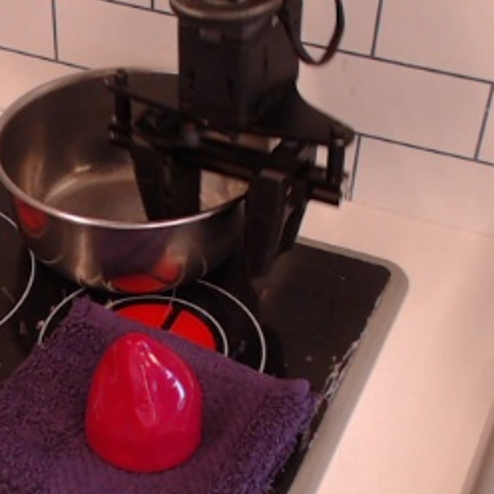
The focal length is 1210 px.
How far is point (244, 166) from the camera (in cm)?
46.7
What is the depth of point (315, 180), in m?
0.451
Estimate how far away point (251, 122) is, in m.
0.449
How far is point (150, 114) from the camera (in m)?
0.480
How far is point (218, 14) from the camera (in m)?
0.420
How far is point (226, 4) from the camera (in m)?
0.422
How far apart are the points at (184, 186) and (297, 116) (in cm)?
6.8
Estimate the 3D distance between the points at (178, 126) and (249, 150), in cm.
3.4
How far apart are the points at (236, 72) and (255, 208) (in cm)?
5.3
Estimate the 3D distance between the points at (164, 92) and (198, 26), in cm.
4.0
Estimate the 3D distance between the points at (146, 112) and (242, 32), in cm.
6.5
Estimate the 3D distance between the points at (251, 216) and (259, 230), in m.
0.006
